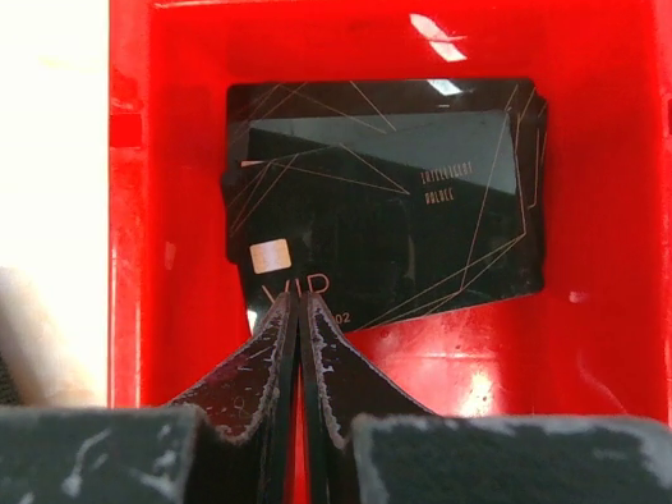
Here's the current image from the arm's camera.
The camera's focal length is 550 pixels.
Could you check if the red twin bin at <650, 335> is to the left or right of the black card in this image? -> right
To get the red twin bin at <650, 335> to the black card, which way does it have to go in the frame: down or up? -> up
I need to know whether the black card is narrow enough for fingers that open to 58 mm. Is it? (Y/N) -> N.
